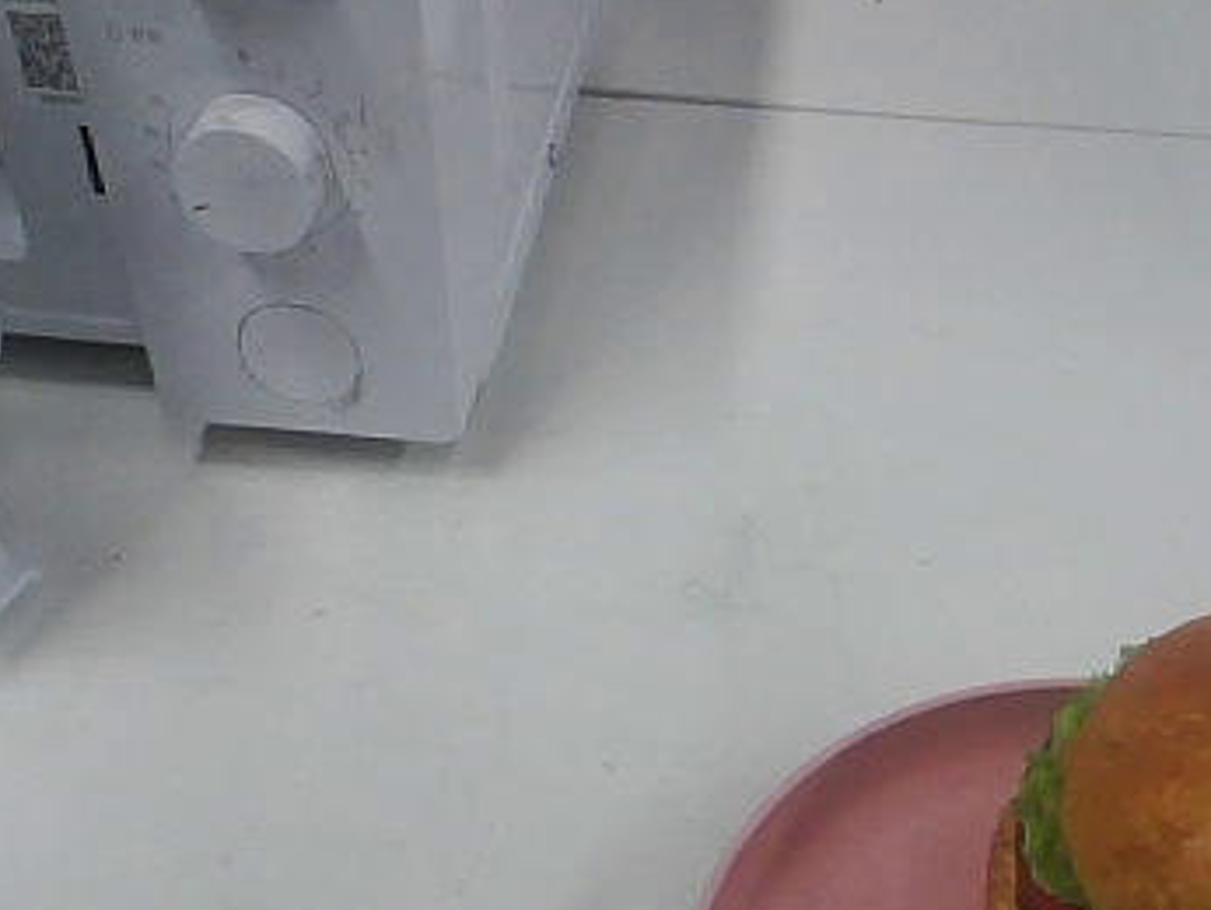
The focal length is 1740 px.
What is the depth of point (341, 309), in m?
0.500
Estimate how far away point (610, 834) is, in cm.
44.7
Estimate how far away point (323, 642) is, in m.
0.491
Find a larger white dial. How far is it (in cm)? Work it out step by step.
Location: (250, 169)
Endpoints: (200, 228), (306, 121)
Size in the image = sqrt((306 - 200)^2 + (228 - 121)^2) = 151 px
True size ≈ 4.1 cm
Depth = focal length * true size / size in the image = 1740 * 4.1 / 151 = 47.2 cm
